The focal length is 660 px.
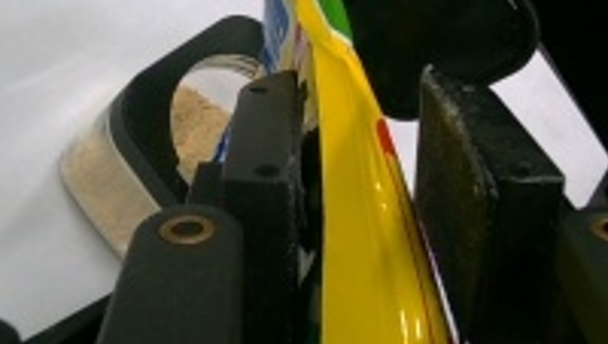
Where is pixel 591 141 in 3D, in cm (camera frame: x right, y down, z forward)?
(21.5, -2.3, 49.5)

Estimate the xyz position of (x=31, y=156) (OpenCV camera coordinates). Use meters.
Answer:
(-0.111, -0.006, 0.269)

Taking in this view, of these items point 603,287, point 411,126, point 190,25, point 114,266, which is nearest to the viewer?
point 603,287

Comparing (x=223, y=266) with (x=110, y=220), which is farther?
(x=110, y=220)

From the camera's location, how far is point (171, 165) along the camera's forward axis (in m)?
0.21

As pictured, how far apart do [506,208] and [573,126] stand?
0.44 metres

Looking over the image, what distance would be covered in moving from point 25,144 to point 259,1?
14.7 cm

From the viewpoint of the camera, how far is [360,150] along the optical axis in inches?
4.17

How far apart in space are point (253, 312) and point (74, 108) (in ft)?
0.73

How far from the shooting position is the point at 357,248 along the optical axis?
95mm

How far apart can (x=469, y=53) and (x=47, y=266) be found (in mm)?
181

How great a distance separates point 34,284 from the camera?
259 mm

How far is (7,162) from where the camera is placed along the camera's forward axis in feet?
0.86

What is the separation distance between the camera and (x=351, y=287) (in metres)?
0.09

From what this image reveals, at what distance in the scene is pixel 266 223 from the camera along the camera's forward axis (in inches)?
3.25

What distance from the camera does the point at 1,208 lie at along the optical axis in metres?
0.26

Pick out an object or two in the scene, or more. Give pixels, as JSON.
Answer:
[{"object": "black-framed cork-coloured ring", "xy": [153, 153]}]

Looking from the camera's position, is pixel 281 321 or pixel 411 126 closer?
pixel 281 321
